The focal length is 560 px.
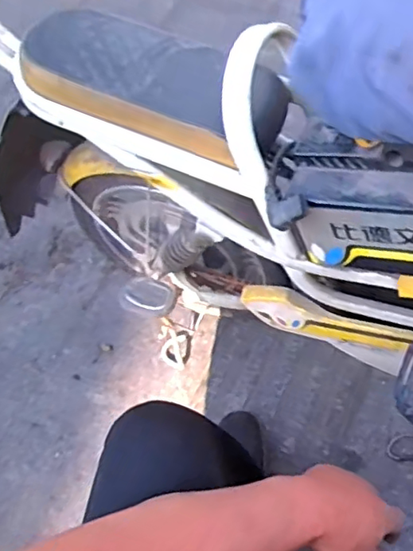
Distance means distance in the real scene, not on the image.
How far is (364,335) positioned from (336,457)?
1.121 ft

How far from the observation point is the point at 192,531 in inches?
17.11

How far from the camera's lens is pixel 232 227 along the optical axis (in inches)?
28.11

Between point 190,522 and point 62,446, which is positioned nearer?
point 190,522

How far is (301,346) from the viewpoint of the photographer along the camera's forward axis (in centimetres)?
111.4

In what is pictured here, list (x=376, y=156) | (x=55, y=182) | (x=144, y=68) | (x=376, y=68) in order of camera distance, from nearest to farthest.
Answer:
1. (x=376, y=68)
2. (x=376, y=156)
3. (x=144, y=68)
4. (x=55, y=182)

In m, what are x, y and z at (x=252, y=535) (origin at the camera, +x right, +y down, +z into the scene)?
(0.037, 0.208, 0.440)

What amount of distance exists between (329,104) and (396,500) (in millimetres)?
764

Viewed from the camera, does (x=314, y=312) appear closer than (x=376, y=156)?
No

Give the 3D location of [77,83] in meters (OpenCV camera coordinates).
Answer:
(-0.140, -0.212, 0.652)

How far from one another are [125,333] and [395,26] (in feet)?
3.026

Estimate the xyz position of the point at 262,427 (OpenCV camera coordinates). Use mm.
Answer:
(106, 286, 1036)

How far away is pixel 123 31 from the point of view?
0.722 m

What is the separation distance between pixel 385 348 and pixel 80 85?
0.511 meters

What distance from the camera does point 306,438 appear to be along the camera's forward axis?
1027 mm

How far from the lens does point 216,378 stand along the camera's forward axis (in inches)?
43.86

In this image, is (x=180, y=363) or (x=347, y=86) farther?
(x=180, y=363)

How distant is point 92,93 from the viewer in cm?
64.9

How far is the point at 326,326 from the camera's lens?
2.562 feet

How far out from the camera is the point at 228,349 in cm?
114.2

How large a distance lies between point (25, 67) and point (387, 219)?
44.4 cm

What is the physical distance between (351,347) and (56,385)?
64.0cm

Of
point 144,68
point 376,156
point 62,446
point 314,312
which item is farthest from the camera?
point 62,446
